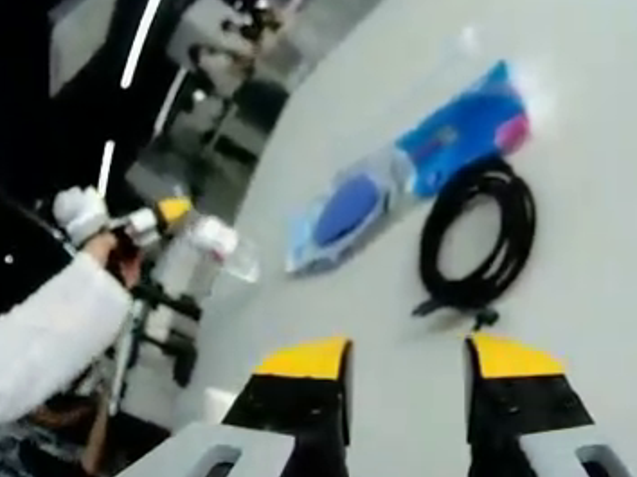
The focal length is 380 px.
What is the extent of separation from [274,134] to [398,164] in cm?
79.5

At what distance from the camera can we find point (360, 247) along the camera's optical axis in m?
0.392

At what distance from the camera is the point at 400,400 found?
25.1cm

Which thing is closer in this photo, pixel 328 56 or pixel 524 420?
pixel 524 420

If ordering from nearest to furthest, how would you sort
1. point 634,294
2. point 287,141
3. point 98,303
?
1. point 634,294
2. point 98,303
3. point 287,141

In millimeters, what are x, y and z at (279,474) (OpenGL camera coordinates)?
(-9, -44, -61)

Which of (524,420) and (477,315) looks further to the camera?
(477,315)

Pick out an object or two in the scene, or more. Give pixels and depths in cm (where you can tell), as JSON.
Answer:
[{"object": "bag", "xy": [414, 157], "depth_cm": 34.1}, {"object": "white sleeve", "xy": [0, 350]}, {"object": "cable", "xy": [477, 236]}, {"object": "bottle", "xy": [213, 245], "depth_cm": 53.1}]

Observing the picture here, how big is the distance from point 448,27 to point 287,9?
3285mm

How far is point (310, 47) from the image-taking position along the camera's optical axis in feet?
3.874

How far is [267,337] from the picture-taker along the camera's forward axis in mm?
492

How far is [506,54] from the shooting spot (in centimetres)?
31.3

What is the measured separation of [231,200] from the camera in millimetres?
4843

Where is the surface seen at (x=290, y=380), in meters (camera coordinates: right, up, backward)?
(-0.008, -0.036, -0.093)

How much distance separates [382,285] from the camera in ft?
1.085

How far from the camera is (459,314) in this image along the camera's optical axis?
24.1cm

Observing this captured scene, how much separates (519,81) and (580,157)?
121 millimetres

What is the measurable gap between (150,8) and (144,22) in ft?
0.641
